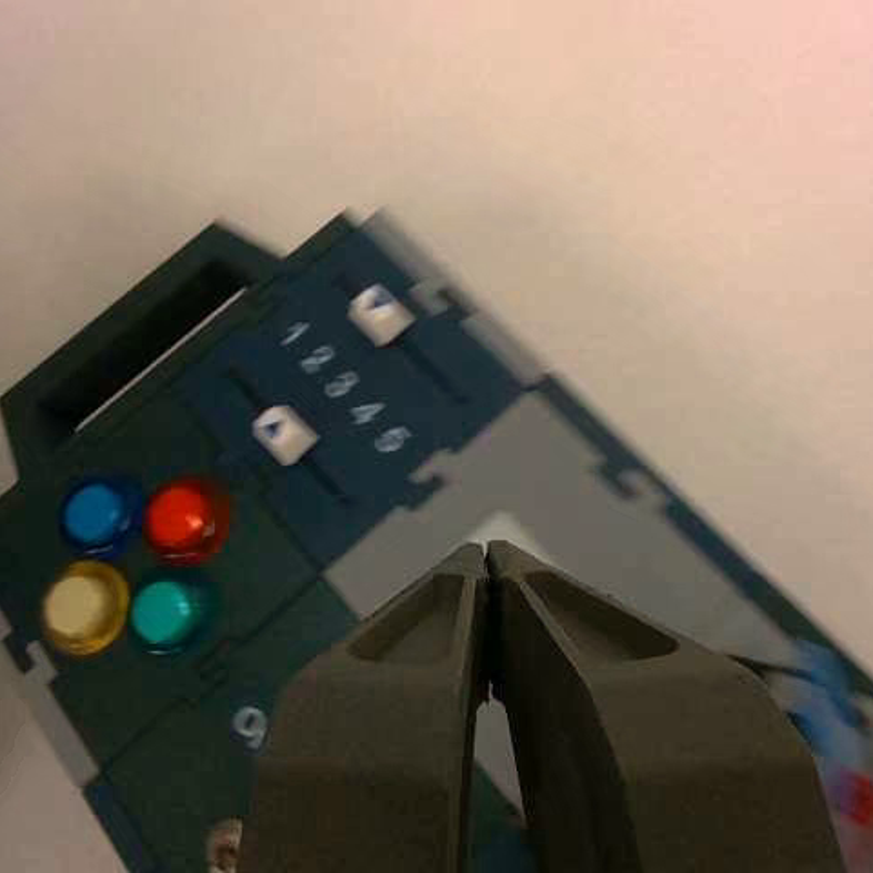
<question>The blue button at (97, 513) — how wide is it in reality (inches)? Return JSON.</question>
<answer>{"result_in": 1.0}</answer>
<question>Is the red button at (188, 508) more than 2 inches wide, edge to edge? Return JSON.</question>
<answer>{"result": false}</answer>
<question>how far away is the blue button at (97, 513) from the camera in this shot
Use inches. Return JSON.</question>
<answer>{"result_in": 11.0}</answer>
